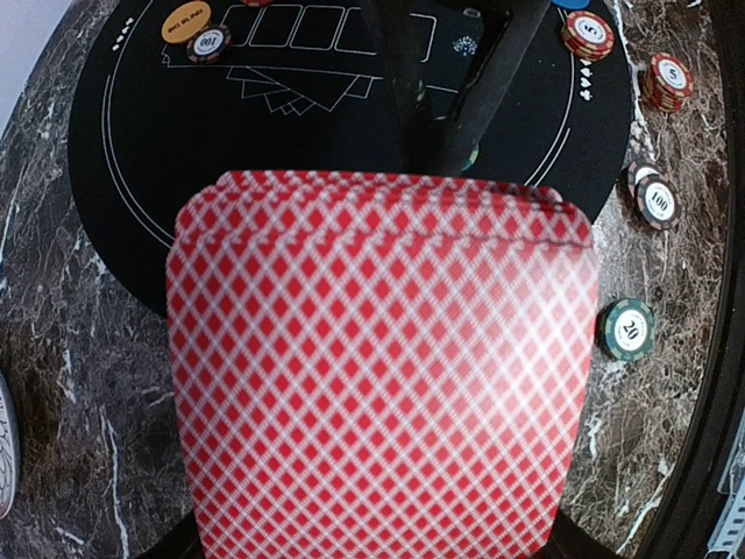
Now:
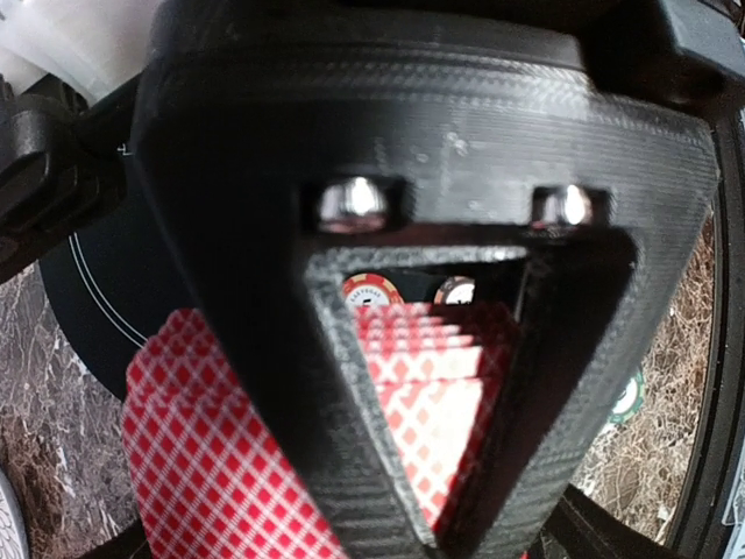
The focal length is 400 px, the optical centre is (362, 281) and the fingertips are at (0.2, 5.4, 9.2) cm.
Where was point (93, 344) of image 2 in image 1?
[116, 242]
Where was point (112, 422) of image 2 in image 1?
[125, 321]
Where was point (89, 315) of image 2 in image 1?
[115, 214]
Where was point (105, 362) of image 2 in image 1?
[126, 260]
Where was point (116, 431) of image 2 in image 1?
[129, 331]
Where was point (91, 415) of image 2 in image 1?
[104, 315]
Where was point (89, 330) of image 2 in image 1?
[113, 229]
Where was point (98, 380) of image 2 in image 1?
[116, 278]
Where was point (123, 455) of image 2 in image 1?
[132, 356]
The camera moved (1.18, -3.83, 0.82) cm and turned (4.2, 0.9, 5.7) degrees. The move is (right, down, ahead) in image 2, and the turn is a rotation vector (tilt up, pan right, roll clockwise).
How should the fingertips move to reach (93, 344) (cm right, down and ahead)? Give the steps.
Same point in image 1: (116, 242)
Lens distortion: too large to triangulate
Depth by eye ≈ 25.2 cm
Right of the camera ≈ -20.3 cm
Down from the camera ≈ 4.8 cm
From the fingertips = (right, down, depth) − fingertips = (-20.3, 4.8, 25.2) − (0.2, 5.4, 9.2) = (-20.5, -0.6, 16.0) cm
Is that point where the fingertips would close? no
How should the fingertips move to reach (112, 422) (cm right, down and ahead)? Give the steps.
Same point in image 1: (125, 321)
Lens distortion: too large to triangulate
Depth by eye ≈ 24.4 cm
Right of the camera ≈ -18.6 cm
Down from the camera ≈ 10.5 cm
From the fingertips = (right, down, depth) − fingertips = (-18.6, 10.5, 24.4) − (0.2, 5.4, 9.2) = (-18.8, 5.1, 15.2) cm
Is that point where the fingertips would close? no
